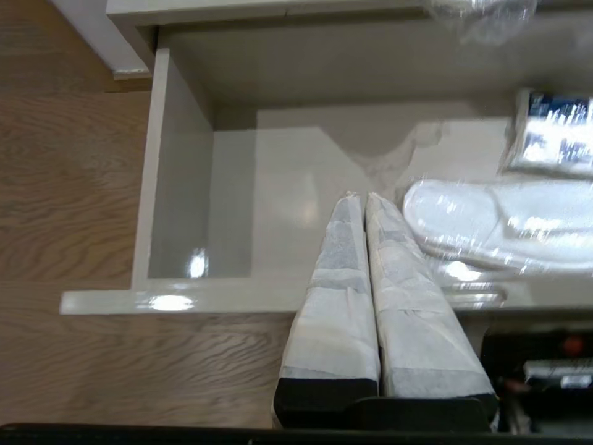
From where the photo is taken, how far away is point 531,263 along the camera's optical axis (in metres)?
0.445

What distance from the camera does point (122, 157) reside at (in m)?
1.122

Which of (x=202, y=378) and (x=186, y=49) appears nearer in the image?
(x=186, y=49)

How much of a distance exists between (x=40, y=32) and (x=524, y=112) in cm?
141.3

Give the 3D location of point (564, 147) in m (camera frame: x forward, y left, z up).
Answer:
(0.472, -0.335, 0.094)

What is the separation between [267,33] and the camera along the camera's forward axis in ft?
1.395

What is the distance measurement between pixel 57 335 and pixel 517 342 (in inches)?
40.90

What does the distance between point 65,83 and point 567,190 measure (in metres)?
1.317

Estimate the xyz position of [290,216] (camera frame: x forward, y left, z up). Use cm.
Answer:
(54.4, 0.7, 0.8)

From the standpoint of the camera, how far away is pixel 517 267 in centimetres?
45.1

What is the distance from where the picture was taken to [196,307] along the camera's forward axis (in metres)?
0.365

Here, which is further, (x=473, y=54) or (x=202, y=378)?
(x=202, y=378)

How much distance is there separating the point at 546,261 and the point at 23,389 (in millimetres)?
1173

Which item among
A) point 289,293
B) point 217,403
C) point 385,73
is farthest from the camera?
point 217,403

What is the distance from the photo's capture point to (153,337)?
3.185 ft

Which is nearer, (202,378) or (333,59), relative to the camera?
(333,59)

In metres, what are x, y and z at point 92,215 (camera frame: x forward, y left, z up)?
(1.096, 0.536, 0.018)

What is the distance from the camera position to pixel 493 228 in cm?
45.9

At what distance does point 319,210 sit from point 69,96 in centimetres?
102.3

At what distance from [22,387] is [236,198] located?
864 millimetres

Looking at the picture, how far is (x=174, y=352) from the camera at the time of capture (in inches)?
37.41

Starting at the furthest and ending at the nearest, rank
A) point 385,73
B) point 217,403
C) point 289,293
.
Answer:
point 217,403 → point 385,73 → point 289,293

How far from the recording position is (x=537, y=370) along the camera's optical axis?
56.9 centimetres
